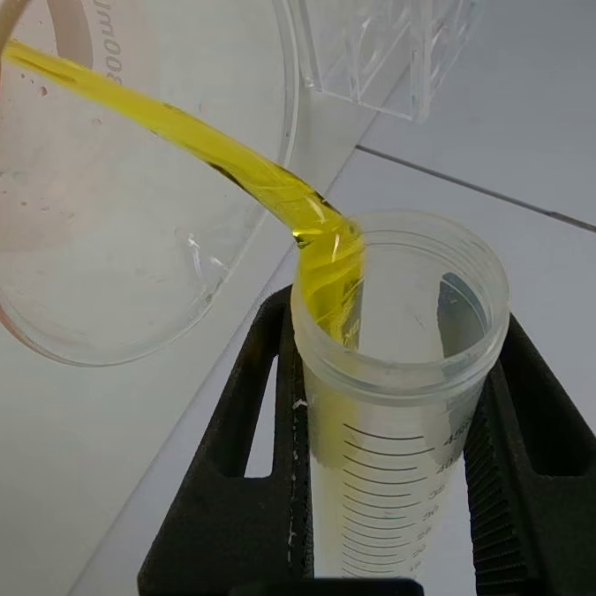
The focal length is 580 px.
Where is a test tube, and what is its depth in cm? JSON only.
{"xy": [393, 389], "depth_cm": 12.2}
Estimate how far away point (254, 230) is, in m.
0.353
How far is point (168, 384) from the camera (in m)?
0.336
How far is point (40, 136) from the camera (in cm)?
19.3
